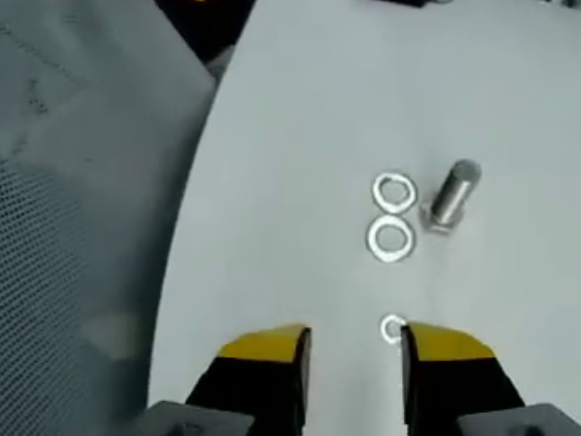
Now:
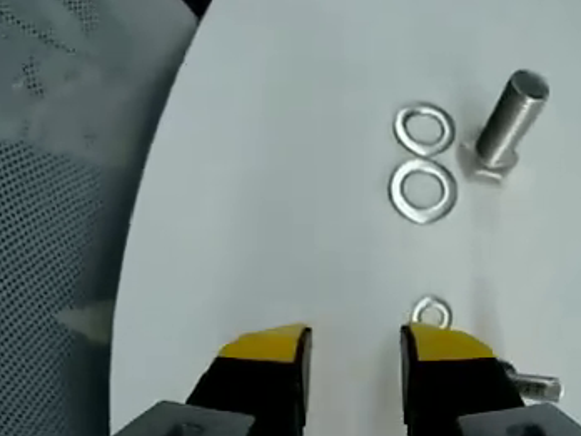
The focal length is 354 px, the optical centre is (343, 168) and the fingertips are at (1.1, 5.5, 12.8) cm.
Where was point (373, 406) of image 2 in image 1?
[367, 412]
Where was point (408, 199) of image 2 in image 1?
[380, 245]
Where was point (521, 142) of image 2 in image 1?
[466, 203]
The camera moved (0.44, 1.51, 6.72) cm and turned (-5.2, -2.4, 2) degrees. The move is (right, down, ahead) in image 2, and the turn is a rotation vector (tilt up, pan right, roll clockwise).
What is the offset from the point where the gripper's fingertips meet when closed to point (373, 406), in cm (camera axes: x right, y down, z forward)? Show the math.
Match in image 1: (367, 412)
Lens distortion: too large to triangulate
Depth ≈ 13.3 cm
Right of the camera ≈ 1.3 cm
Down from the camera ≈ 10.7 cm
From the fingertips = (right, down, depth) - fingertips = (1.3, 10.7, 13.3) - (1.1, 5.5, 12.8) = (0.2, 5.2, 0.5) cm
Is that point where the fingertips would close? no
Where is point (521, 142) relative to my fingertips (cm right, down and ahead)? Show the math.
Match in image 1: (466, 203)
Lens distortion: too large to triangulate
Depth ≈ 19.5 cm
Right of the camera ≈ 10.8 cm
Down from the camera ≈ -1.6 cm
From the fingertips = (right, down, depth) - fingertips = (10.8, -1.6, 19.5) - (1.1, 5.5, 12.8) = (9.7, -7.1, 6.7) cm
Is that point where the fingertips would close? no
